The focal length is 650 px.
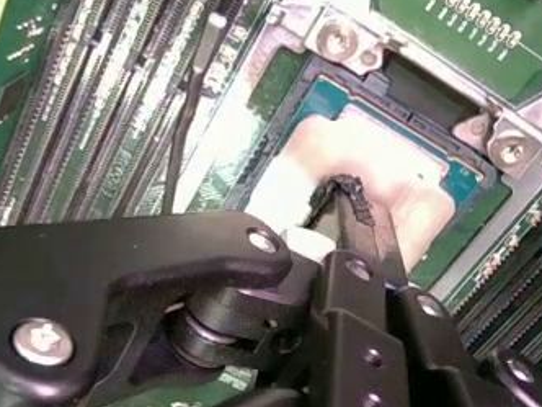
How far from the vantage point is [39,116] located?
155 mm

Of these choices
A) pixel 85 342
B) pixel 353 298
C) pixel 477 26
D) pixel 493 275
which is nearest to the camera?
pixel 85 342

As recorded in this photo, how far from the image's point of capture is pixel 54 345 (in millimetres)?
69

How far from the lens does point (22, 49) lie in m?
0.133

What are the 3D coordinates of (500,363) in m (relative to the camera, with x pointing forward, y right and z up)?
(0.112, 0.041, -0.029)

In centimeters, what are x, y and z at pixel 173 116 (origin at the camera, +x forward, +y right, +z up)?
(15.4, -2.2, 2.0)

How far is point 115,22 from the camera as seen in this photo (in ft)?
0.478

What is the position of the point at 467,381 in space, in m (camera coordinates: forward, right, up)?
(0.094, 0.030, -0.027)

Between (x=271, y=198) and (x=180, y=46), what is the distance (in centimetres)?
4.0

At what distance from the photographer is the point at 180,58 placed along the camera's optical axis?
0.487 feet

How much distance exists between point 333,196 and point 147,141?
0.151ft

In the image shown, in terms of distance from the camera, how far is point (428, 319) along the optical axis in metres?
0.116

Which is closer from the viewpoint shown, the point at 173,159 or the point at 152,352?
the point at 152,352

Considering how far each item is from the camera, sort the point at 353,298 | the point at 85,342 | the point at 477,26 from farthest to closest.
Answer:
the point at 477,26 → the point at 353,298 → the point at 85,342

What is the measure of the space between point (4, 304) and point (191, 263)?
0.031 m

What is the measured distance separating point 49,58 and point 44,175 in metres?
0.029

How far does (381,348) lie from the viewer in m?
0.091

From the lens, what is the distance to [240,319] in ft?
0.346

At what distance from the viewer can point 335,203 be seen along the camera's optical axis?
14.7 centimetres

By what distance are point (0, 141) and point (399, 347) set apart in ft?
0.339

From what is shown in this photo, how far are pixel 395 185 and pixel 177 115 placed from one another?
53 millimetres

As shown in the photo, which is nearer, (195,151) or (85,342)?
(85,342)

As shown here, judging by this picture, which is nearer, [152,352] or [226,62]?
[152,352]
